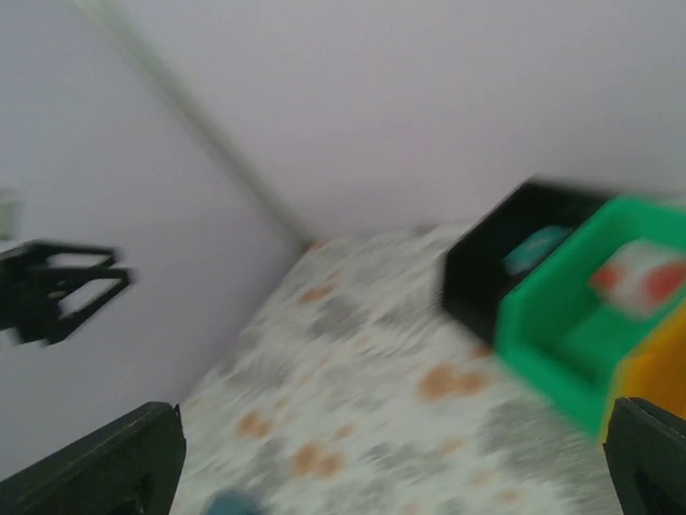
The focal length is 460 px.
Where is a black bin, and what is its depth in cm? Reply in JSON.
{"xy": [540, 206], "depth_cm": 51.9}
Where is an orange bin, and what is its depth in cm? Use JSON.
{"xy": [676, 372], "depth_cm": 30.5}
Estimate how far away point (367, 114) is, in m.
0.621
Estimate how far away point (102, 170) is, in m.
0.721
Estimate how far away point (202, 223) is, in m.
0.829
